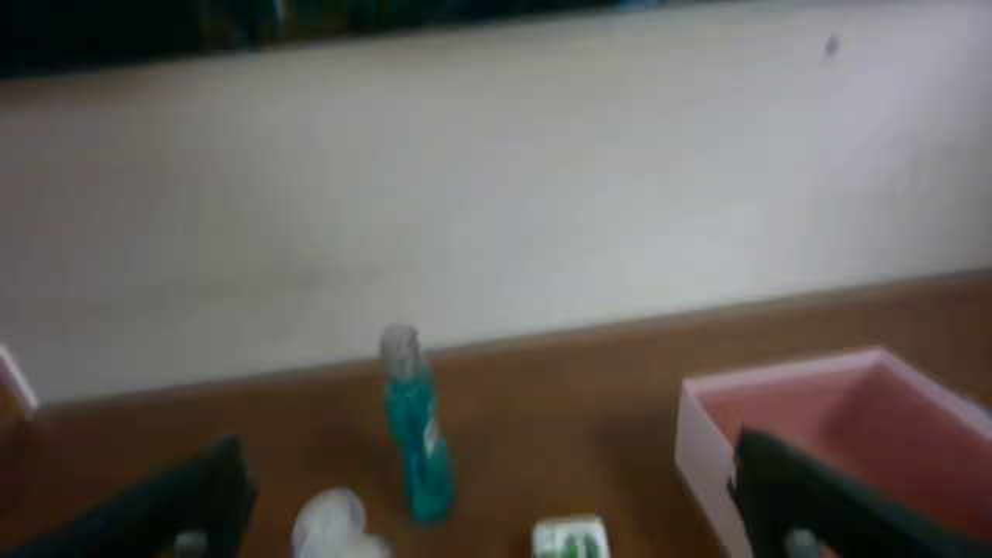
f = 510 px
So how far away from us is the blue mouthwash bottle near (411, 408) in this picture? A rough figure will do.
Depth: 39 centimeters.
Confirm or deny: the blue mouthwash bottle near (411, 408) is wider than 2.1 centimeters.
Yes.
